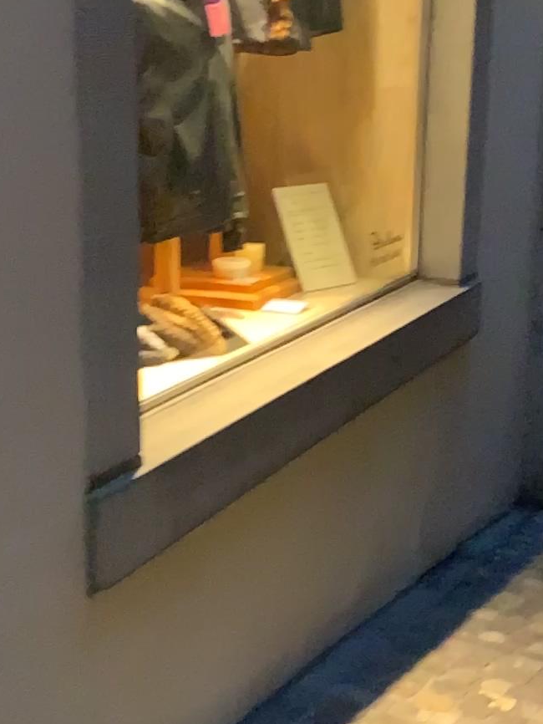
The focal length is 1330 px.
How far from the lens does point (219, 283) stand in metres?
3.74

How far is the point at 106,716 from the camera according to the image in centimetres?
243

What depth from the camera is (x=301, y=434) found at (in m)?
3.06

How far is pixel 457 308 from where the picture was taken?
4.17 m

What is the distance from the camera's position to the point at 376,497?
3729 millimetres

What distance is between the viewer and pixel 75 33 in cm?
208

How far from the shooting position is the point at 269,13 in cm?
372

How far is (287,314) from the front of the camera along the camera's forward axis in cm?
361

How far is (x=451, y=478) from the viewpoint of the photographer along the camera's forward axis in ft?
14.5

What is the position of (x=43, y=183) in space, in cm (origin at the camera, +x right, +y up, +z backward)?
(-35, 27, -205)

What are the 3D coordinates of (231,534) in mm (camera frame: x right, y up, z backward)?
(-86, -372, -2851)

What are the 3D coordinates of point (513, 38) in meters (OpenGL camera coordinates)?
(0.79, 1.05, -4.37)
